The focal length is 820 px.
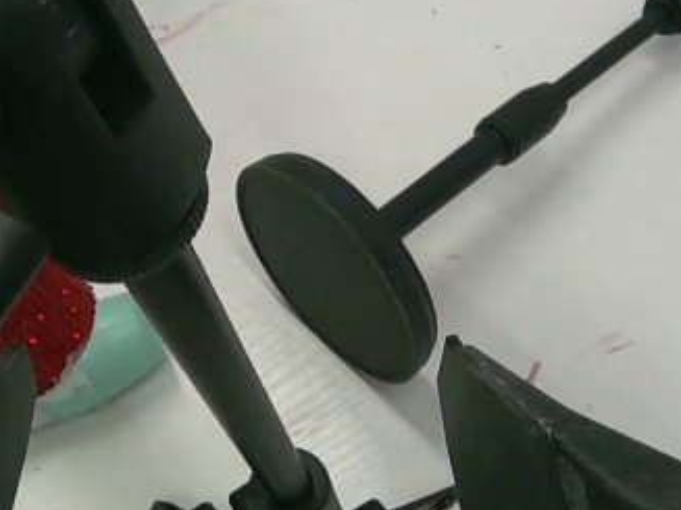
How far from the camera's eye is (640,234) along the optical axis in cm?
40.2

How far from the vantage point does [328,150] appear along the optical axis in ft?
1.474

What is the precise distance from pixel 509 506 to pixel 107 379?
0.281m

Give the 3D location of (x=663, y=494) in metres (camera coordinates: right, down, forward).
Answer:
(0.031, 0.023, 0.082)

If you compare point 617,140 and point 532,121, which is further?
point 617,140

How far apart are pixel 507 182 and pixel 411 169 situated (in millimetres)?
49

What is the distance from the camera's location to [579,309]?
15.16 inches

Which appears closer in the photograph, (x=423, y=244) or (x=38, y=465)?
(x=38, y=465)

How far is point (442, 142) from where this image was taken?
0.443m

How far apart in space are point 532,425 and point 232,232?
336mm

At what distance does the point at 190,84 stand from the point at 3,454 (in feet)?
1.270

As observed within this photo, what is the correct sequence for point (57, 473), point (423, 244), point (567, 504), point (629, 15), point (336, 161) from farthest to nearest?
point (629, 15) > point (336, 161) > point (423, 244) > point (57, 473) > point (567, 504)

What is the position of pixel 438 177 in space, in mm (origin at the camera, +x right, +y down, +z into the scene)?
(42, -34, 366)

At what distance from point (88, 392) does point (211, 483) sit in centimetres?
6.9

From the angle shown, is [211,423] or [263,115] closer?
[211,423]

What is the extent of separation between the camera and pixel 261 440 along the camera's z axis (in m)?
0.183

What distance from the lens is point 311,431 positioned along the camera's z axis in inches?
14.46

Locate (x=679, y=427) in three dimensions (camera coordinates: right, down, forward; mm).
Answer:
(140, 72, 352)

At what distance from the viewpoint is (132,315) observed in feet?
1.197

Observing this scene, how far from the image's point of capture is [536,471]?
0.327 ft

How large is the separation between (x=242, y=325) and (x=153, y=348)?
0.161ft

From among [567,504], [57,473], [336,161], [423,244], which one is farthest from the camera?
[336,161]

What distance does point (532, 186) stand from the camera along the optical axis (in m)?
0.423
